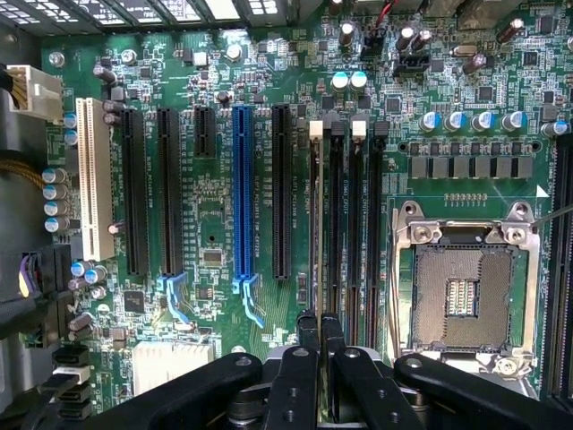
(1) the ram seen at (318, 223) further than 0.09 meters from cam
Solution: yes
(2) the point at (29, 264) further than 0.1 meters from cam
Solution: yes
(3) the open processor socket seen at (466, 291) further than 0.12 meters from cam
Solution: yes
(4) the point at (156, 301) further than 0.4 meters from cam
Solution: no
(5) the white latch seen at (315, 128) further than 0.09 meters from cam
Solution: yes
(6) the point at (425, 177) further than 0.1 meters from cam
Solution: yes
